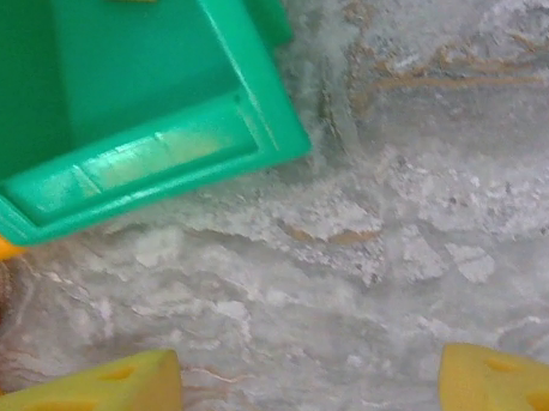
### Do you think the surface at 186,372 or the surface at 436,124 is closer to the camera?
the surface at 436,124

### Camera distance of the surface at 399,34?
0.171 m

### I want to know how far the surface at 332,378 is from the camera.
0.171 m

### What distance separates the surface at 426,224 from the camera?
0.163 m

### What depth would a depth sensor at the camera report for the surface at 315,174?
0.179 m

